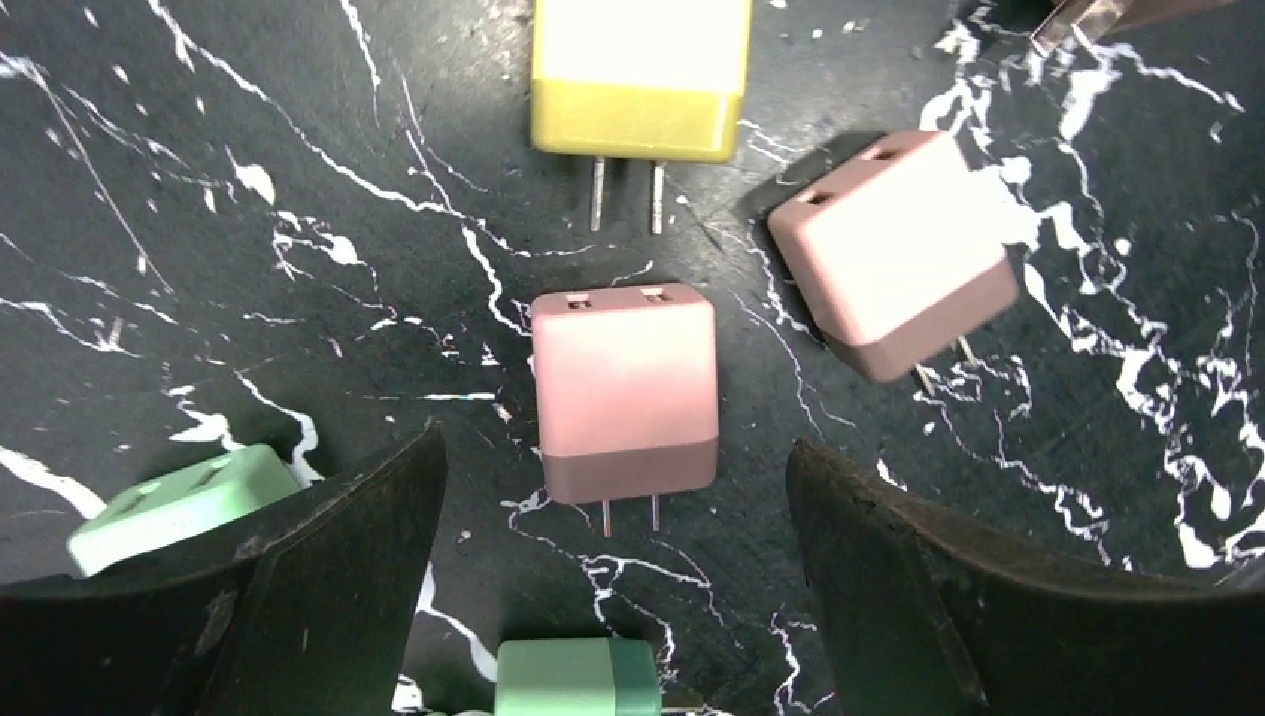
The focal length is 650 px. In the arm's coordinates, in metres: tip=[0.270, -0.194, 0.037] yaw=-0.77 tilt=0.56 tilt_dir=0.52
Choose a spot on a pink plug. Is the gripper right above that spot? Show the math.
Pink plug: pixel (621, 339)
Going straight down, the gripper lands at: (610, 440)
Error right in the picture ~ 0.002 m
Error up in the picture ~ 0.025 m
Picture right, in the arm's axes = (cos(yaw), sin(yaw)) = (cos(-0.77), sin(-0.77)) = (0.718, -0.696)
Picture up, in the arm's axes = (-sin(yaw), cos(yaw)) = (0.696, 0.718)
Move = error right * picture right + error up * picture up = 0.002 * (0.718, -0.696) + 0.025 * (0.696, 0.718) = (0.019, 0.017) m
New position = tip + move = (0.270, -0.194) + (0.019, 0.017) = (0.289, -0.177) m
Length of the move = sqrt(0.019**2 + 0.017**2) = 0.025 m
Lined up (within 0.02 m)? 0.025 >= 0.02, so no
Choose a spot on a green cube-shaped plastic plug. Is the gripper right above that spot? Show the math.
Green cube-shaped plastic plug: pixel (191, 500)
Going straight down, the gripper lands at: (610, 440)
Error right in the picture ~ -0.092 m
Error up in the picture ~ -0.007 m
Picture right, in the arm's axes = (cos(yaw), sin(yaw)) = (cos(-0.77), sin(-0.77)) = (0.718, -0.696)
Picture up, in the arm's axes = (-sin(yaw), cos(yaw)) = (0.696, 0.718)
Move = error right * picture right + error up * picture up = -0.092 * (0.718, -0.696) + (-0.007) * (0.696, 0.718) = (-0.071, 0.059) m
New position = tip + move = (0.270, -0.194) + (-0.071, 0.059) = (0.199, -0.135) m
Length of the move = sqrt((-0.071)**2 + 0.059**2) = 0.092 m
Lined up (within 0.02 m)? 0.092 >= 0.02, so no
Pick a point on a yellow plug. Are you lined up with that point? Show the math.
Yellow plug: pixel (639, 60)
Going straight down, the gripper lands at: (610, 440)
Error right in the picture ~ 0.005 m
Error up in the picture ~ 0.080 m
Picture right, in the arm's axes = (cos(yaw), sin(yaw)) = (cos(-0.77), sin(-0.77)) = (0.718, -0.696)
Picture up, in the arm's axes = (-sin(yaw), cos(yaw)) = (0.696, 0.718)
Move = error right * picture right + error up * picture up = 0.005 * (0.718, -0.696) + 0.080 * (0.696, 0.718) = (0.059, 0.054) m
New position = tip + move = (0.270, -0.194) + (0.059, 0.054) = (0.329, -0.140) m
Length of the move = sqrt(0.059**2 + 0.054**2) = 0.080 m
Lined up (within 0.02 m)? 0.080 >= 0.02, so no
